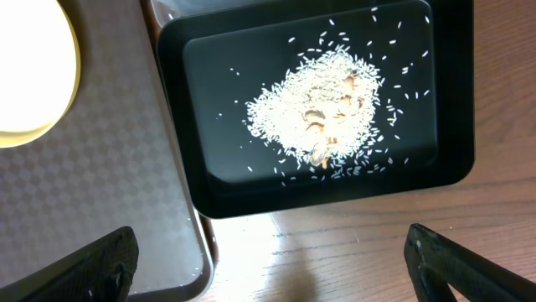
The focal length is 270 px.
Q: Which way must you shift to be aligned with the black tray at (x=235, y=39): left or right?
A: Left
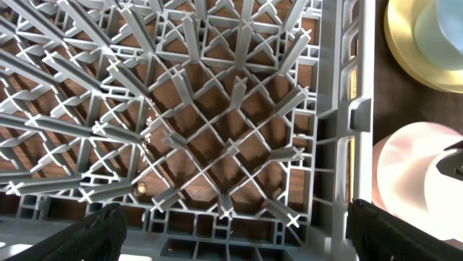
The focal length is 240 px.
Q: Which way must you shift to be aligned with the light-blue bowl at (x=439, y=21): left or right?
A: Right
